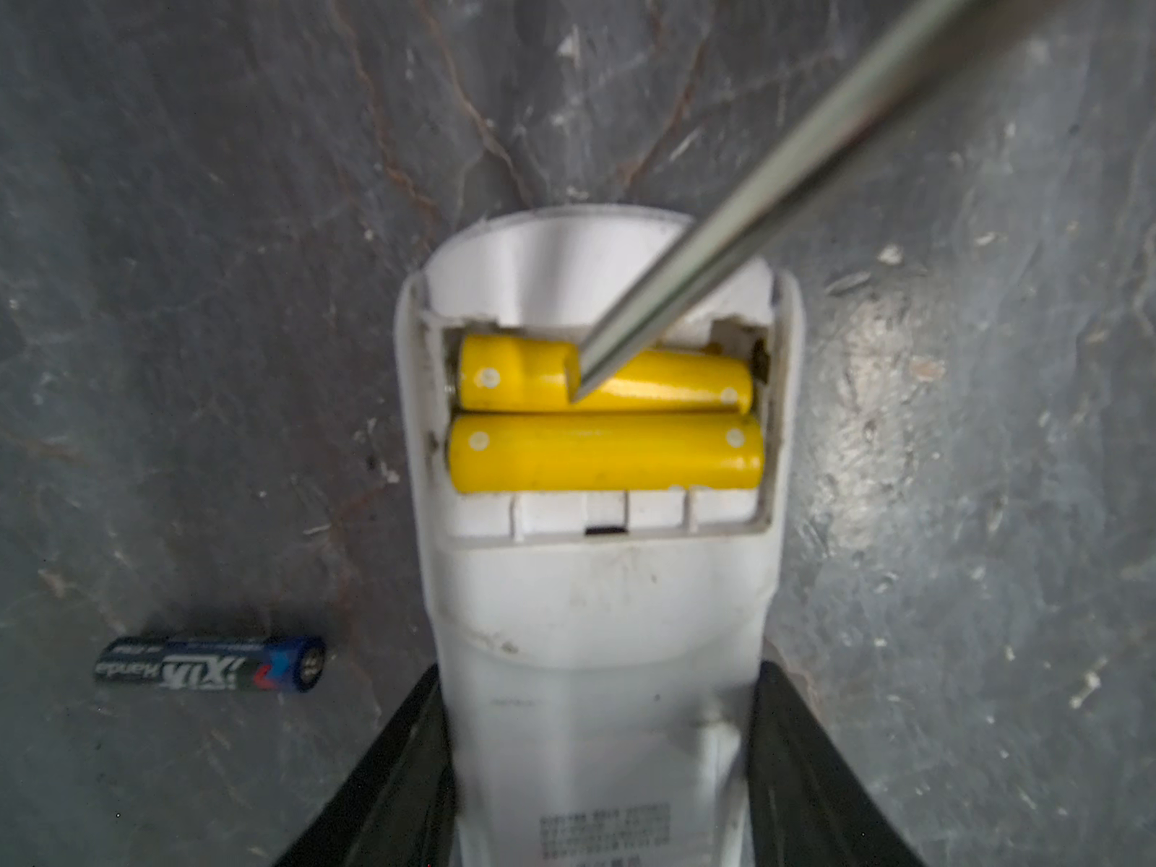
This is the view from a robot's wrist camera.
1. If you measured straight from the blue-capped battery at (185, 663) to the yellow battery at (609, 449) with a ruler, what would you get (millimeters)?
98
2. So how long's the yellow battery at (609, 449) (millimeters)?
45
